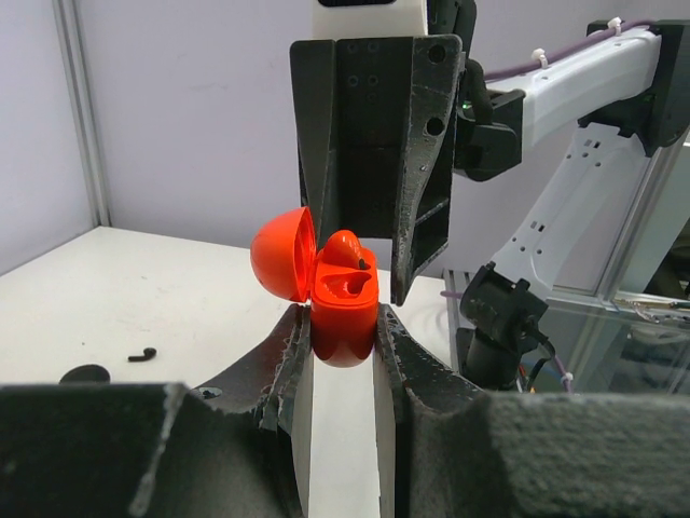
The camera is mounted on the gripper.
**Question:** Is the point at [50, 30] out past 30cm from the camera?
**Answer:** Yes.

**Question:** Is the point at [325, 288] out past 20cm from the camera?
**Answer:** No.

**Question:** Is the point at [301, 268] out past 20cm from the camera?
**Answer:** No.

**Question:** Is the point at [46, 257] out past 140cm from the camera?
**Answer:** No.

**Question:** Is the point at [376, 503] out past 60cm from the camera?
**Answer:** No.

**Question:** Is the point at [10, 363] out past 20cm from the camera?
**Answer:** Yes.

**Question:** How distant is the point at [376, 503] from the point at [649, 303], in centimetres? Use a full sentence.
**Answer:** The vector from the point at [649, 303] to the point at [376, 503] has a length of 67.5cm.

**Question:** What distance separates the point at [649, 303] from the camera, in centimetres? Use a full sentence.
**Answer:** The picture puts the point at [649, 303] at a depth of 76.9cm.

